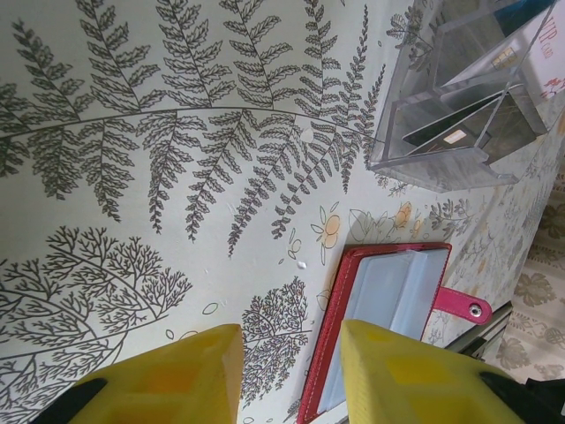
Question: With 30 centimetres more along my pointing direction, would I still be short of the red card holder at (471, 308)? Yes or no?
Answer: No.

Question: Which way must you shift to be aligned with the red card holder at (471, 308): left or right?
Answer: I'd say right.

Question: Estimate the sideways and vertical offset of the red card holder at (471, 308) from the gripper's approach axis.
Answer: Move the gripper 15.6 centimetres right and 12.8 centimetres down.

